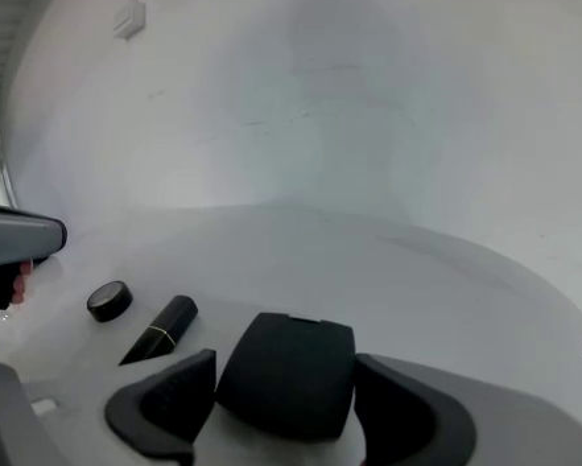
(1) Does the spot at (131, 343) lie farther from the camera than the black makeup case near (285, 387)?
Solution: Yes
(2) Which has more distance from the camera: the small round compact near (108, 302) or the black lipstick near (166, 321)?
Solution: small round compact
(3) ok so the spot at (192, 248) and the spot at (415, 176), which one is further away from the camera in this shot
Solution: spot at (415, 176)
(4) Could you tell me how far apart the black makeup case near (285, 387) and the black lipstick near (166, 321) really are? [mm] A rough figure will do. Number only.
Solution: 98
